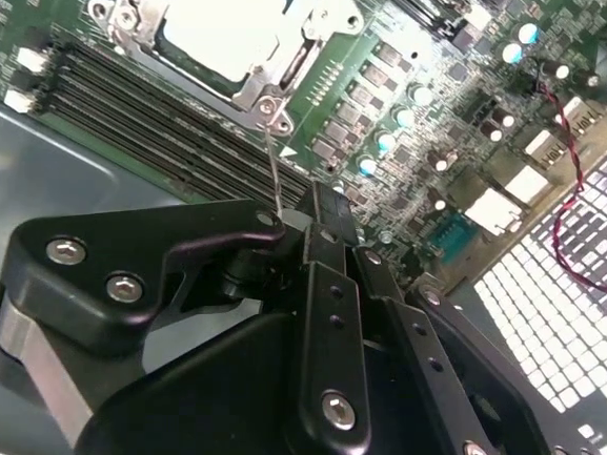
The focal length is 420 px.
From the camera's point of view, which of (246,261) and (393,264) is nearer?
(246,261)

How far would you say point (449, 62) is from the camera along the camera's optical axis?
0.194 meters

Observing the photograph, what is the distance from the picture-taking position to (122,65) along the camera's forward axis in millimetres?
189

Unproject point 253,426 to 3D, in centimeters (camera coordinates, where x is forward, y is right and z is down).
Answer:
(6.2, -0.8, 3.0)

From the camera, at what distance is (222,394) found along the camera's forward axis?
64 millimetres

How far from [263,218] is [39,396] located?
6.3 cm

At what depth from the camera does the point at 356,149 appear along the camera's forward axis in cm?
21.3

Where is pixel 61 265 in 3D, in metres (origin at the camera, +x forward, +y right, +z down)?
(0.067, -0.040, 0.006)

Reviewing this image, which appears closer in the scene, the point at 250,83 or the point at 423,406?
the point at 423,406

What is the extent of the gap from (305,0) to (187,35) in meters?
0.053

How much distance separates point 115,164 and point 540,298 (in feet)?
0.687

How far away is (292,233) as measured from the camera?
0.122 meters

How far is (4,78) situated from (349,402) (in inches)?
8.59

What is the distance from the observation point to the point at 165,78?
19.2cm

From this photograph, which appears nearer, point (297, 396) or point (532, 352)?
point (297, 396)

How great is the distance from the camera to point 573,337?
154 mm

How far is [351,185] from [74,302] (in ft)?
0.572

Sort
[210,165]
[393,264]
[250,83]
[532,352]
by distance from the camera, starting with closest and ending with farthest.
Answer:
[532,352] < [250,83] < [210,165] < [393,264]

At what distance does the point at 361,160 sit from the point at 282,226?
0.107 m

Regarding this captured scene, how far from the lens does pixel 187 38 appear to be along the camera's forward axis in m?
0.179

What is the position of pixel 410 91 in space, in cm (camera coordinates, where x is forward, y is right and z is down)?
(19.7, 5.1, -6.4)

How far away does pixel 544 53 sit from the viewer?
0.632 ft

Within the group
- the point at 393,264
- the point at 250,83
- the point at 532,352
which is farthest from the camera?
the point at 393,264
